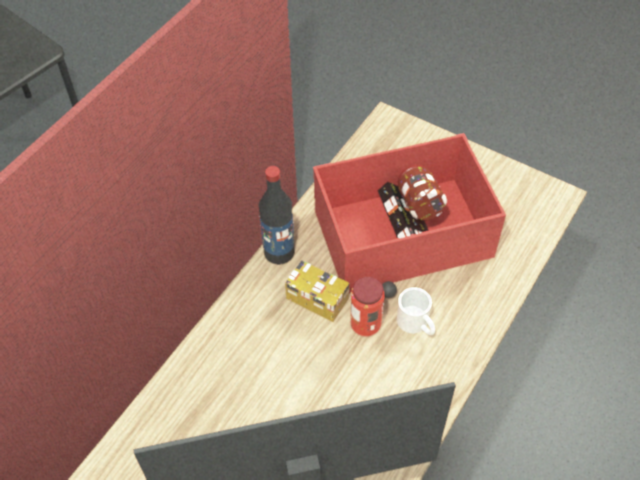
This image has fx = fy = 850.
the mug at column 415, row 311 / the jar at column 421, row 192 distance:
0.9 feet
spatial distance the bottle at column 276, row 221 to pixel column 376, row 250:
0.8 feet
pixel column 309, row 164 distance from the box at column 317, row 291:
4.6 feet
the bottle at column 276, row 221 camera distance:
6.3 feet
